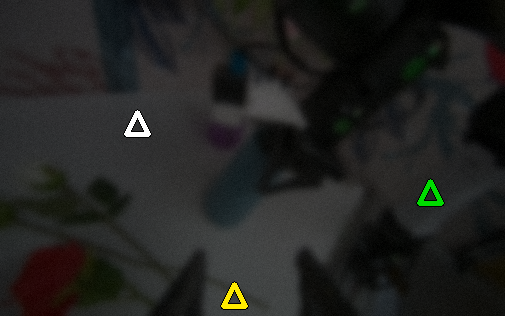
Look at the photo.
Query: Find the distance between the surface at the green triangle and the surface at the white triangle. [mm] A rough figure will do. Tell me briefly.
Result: Approximately 685 mm.
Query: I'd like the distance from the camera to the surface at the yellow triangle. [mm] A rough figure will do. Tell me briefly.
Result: 308 mm or so.
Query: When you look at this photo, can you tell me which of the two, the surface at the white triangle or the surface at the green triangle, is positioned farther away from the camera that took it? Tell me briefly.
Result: The surface at the white triangle is more distant.
